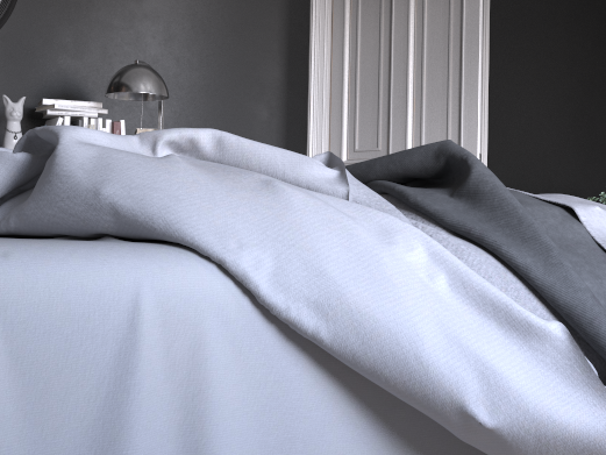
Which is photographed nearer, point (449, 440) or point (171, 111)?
point (449, 440)

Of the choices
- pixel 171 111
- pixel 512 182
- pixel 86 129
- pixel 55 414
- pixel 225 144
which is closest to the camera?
pixel 55 414

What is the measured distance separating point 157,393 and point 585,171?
20.7ft

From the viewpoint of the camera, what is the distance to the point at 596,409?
1724 millimetres

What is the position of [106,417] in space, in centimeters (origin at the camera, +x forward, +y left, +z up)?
(156, 30, -29)

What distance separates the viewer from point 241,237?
172 cm

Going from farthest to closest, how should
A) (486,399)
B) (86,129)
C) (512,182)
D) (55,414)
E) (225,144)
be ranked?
1. (512,182)
2. (225,144)
3. (86,129)
4. (486,399)
5. (55,414)

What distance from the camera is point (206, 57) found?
5920 mm

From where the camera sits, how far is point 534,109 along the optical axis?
7.23 m

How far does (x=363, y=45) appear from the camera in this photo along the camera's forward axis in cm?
621

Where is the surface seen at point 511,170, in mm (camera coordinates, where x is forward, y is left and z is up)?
(7119, -1401, 389)

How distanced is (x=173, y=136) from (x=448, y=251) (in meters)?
0.60

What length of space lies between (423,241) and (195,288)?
441 mm

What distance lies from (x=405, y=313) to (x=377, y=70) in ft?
14.9

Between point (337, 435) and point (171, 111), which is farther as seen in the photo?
point (171, 111)

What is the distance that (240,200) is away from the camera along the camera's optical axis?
180 centimetres

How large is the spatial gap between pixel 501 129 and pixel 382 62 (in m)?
1.34

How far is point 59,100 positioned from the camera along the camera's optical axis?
5.15m

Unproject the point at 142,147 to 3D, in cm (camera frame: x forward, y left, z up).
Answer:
(207, 33, 16)

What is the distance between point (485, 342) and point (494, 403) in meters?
0.10

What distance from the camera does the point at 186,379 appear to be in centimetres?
164

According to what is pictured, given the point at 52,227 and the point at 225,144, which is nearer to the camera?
the point at 52,227

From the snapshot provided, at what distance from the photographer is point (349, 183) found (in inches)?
79.1
